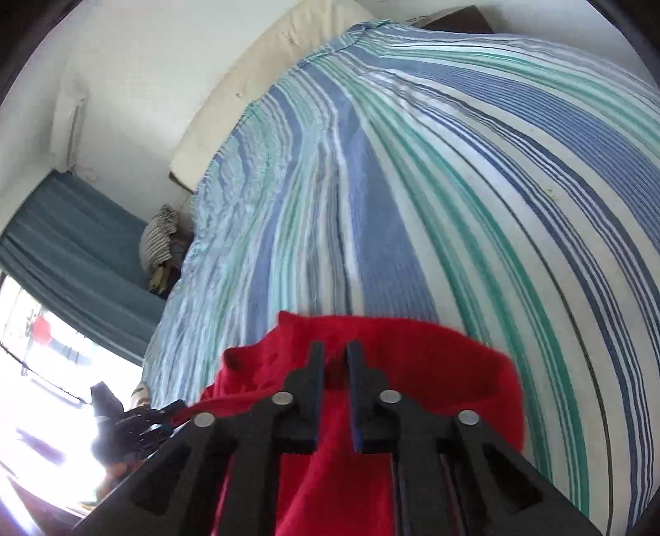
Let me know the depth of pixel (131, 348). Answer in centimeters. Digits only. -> 147
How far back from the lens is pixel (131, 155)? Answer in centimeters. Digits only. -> 136
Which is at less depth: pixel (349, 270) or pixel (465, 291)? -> pixel (465, 291)
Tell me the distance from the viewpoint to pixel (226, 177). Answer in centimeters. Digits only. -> 114
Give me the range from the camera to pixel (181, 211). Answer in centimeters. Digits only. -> 188
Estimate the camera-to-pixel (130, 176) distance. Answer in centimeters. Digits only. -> 153
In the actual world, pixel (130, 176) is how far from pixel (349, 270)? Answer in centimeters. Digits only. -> 239
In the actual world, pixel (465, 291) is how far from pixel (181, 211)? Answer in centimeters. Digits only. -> 233
